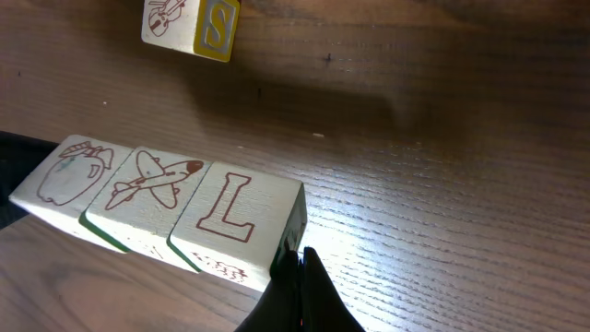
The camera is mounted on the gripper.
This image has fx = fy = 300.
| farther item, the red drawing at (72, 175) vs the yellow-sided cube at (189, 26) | The yellow-sided cube. |
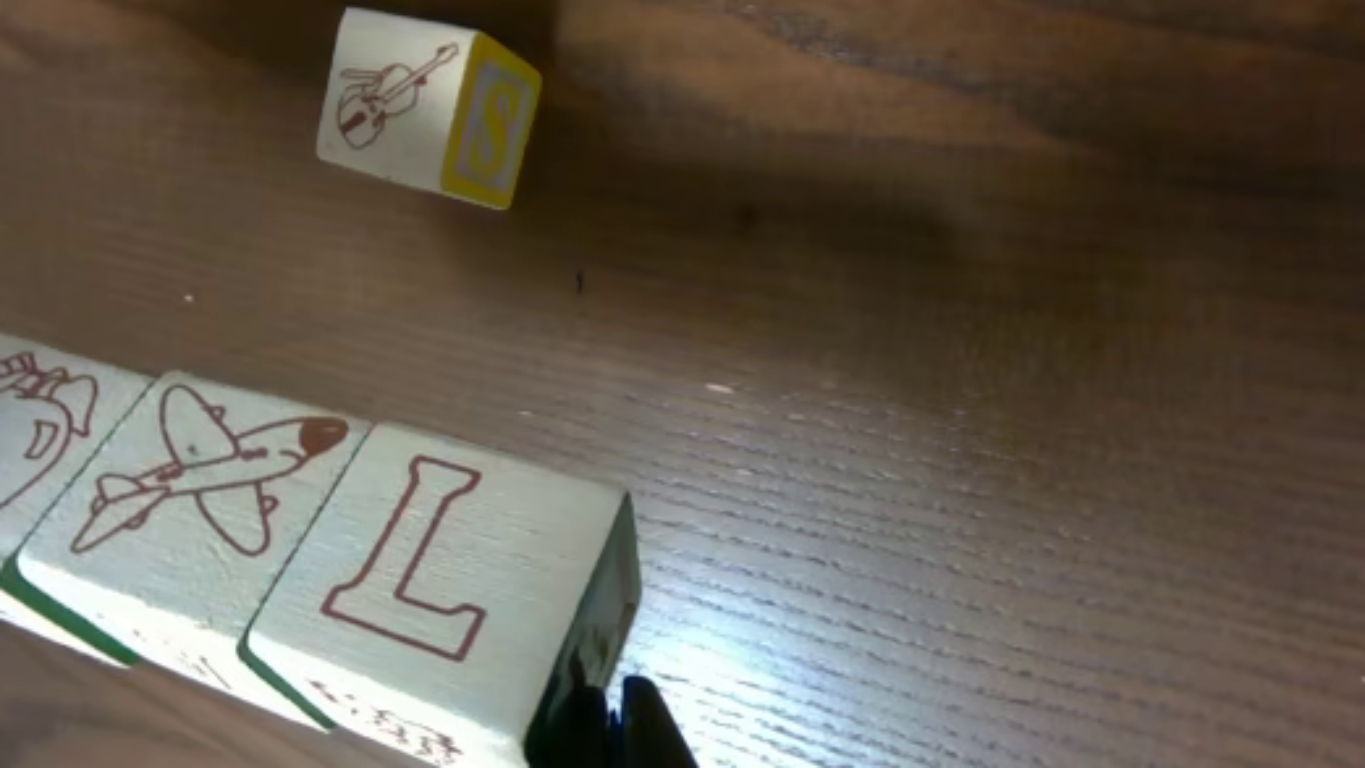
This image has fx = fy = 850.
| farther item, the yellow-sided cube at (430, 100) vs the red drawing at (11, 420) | The yellow-sided cube. |
